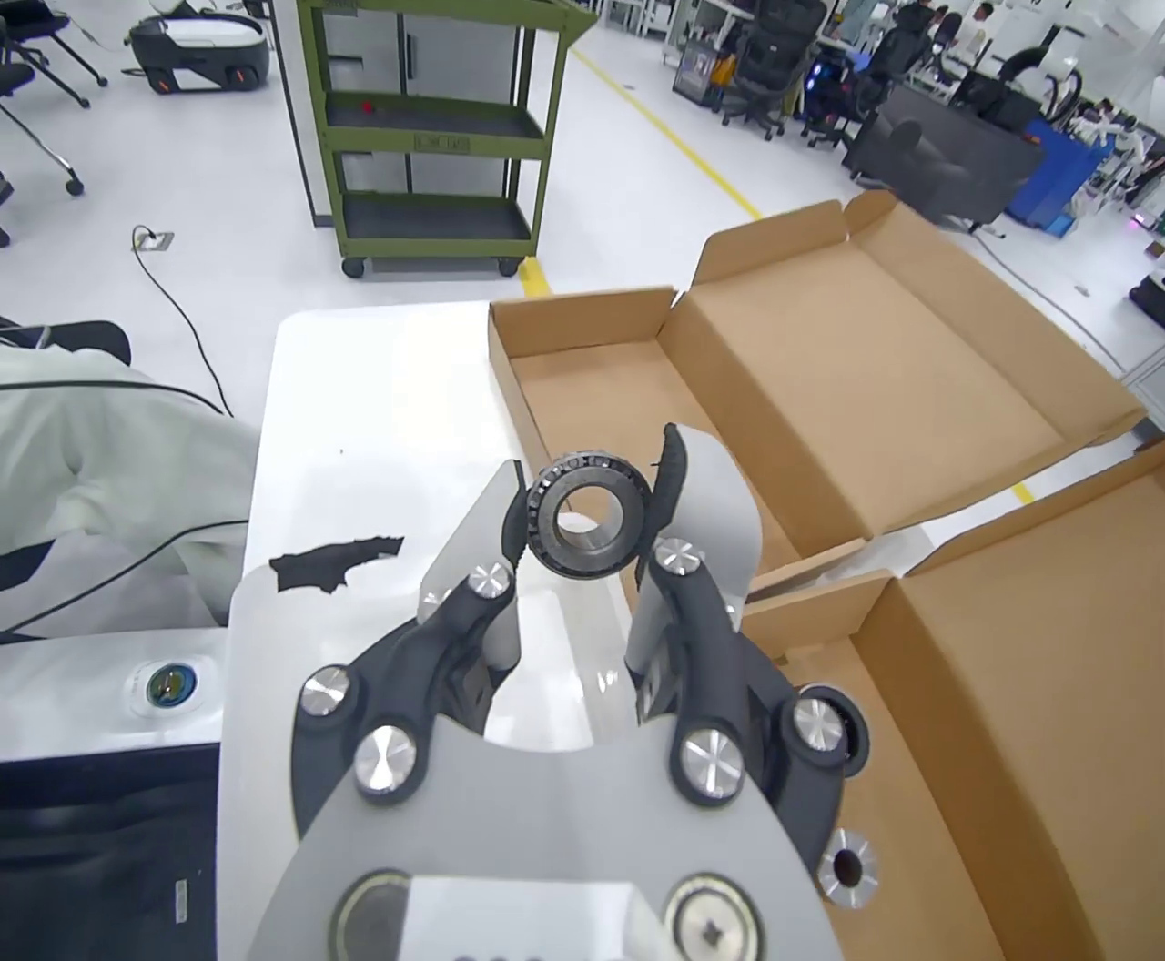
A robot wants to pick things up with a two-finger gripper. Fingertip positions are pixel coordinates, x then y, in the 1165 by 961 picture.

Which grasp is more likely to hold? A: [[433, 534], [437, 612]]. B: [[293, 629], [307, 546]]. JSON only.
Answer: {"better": "B", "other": "slips"}

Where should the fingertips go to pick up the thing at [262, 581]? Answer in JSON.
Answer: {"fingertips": [[299, 628], [313, 541]]}

